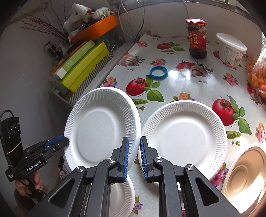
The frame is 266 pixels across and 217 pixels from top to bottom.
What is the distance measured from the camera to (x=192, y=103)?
184mm

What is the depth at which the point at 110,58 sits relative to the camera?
0.47 m

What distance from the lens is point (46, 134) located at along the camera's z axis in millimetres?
787

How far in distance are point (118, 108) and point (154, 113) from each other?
0.09 m

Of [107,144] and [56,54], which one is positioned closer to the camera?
[107,144]

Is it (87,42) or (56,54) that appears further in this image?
(56,54)

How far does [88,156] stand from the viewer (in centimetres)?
15.5

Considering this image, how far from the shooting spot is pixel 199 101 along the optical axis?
199 millimetres

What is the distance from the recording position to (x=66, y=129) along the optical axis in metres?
0.19

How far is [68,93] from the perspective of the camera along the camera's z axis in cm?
41.6

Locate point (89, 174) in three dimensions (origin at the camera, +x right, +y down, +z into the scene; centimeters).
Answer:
(-3.3, 4.7, 6.4)

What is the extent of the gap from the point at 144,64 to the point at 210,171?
0.36m

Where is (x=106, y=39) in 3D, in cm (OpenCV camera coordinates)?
(-14.0, -38.9, 42.8)

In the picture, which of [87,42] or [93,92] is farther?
[87,42]

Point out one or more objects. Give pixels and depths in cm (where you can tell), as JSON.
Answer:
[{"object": "jar", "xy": [197, 40], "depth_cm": 20.2}, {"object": "tub", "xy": [230, 50]}, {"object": "table", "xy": [183, 86], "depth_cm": 23.3}, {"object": "bowl", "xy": [246, 174]}]

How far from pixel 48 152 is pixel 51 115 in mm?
984

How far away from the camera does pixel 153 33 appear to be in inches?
16.28

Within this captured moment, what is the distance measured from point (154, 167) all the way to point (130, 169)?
138mm
